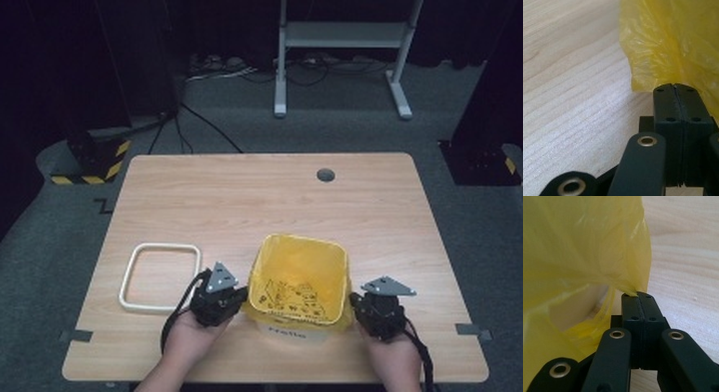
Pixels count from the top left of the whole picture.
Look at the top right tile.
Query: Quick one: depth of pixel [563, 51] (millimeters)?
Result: around 187 millimeters
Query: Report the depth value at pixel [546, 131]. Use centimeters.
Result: around 15.4 centimeters
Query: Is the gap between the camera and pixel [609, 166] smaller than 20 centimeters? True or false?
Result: true
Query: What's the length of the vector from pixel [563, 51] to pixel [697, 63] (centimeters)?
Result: around 10.2 centimeters
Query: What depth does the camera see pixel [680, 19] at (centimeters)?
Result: around 14.1 centimeters
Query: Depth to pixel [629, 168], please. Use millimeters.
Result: around 63 millimeters
